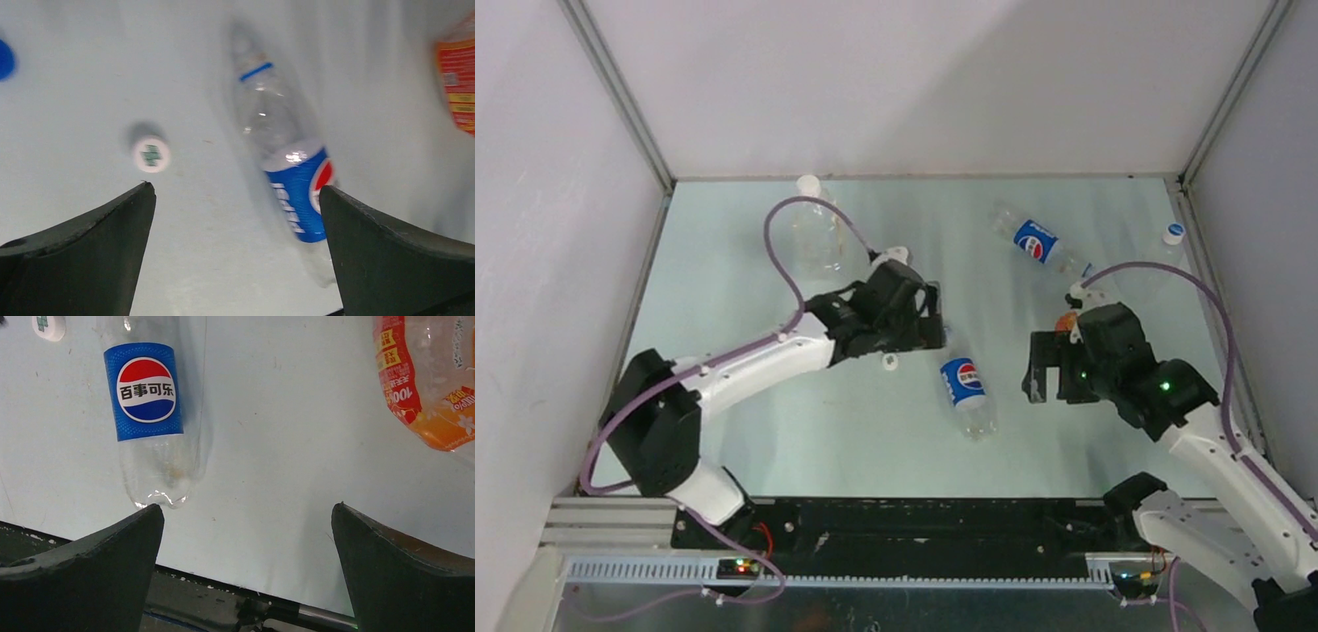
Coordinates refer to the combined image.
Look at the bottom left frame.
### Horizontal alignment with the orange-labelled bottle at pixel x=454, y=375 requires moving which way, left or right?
Easy: right.

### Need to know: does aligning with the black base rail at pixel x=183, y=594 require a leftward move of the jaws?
yes

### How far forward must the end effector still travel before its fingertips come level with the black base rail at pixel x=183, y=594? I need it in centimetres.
Roughly 2.0 centimetres ahead of the tips.

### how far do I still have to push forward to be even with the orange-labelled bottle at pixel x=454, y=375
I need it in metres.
Something like 0.089 metres.

